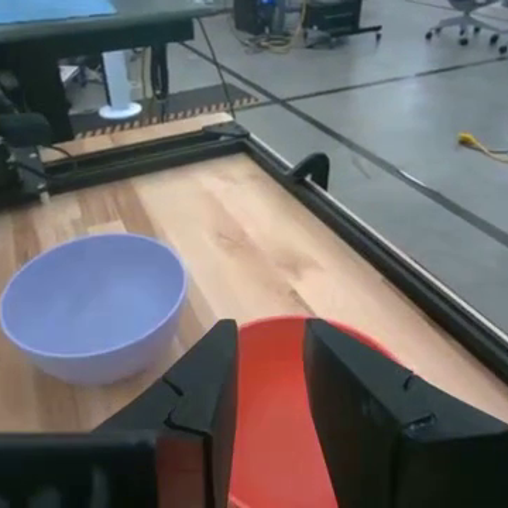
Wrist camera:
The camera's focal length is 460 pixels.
Q1. For a person standing where the camera is and facing the same way, which hand, right or left, is farther from the lavender bowl at column 93, row 297?
[a] left
[b] right
A1. b

Q2. If the lavender bowl at column 93, row 297 were pushed a little toward the left edge of the frame, would it get farther from the centre?
[a] no
[b] yes
A2. b

